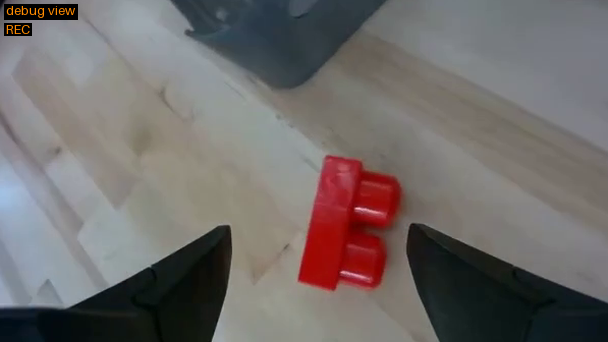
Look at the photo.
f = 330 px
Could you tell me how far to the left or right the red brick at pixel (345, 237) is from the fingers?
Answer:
right 0.015 m
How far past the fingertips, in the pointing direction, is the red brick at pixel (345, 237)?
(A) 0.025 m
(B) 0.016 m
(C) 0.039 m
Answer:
C
